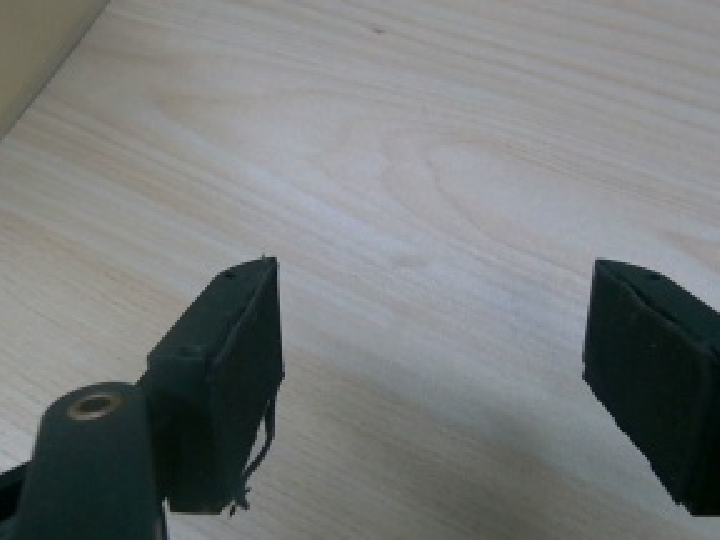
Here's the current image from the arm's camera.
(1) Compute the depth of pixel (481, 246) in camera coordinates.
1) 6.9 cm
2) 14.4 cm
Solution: 2
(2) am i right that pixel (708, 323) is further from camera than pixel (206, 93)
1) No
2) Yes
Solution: 1
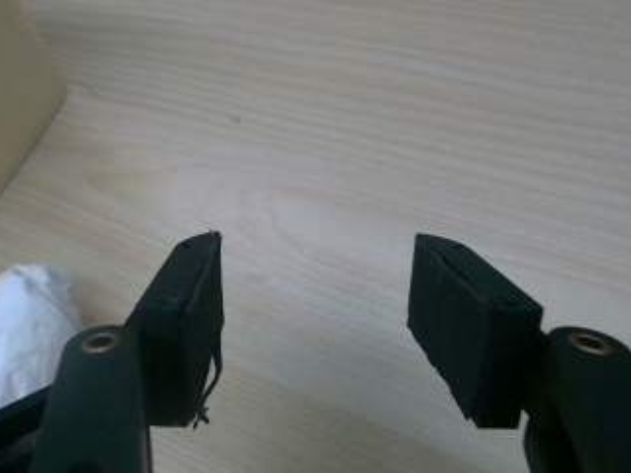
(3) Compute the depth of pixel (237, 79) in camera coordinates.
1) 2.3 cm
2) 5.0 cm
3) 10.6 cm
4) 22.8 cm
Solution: 4
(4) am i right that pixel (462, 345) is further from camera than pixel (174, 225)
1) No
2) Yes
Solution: 1
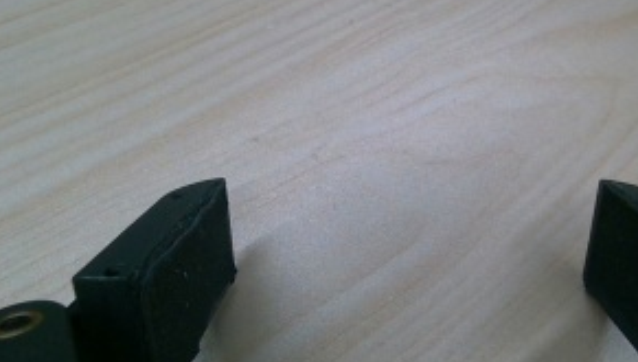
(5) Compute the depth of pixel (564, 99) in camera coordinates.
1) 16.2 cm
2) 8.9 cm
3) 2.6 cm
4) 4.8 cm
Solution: 1
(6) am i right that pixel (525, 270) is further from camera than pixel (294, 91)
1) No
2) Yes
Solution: 1
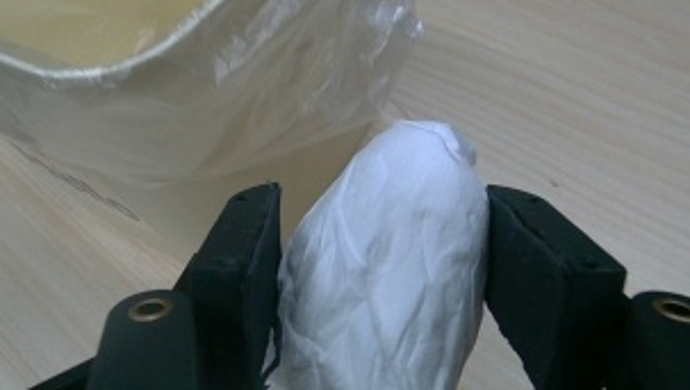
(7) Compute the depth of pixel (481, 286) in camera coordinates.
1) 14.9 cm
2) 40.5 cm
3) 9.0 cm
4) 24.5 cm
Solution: 3
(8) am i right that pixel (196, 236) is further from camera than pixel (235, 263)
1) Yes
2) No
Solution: 1
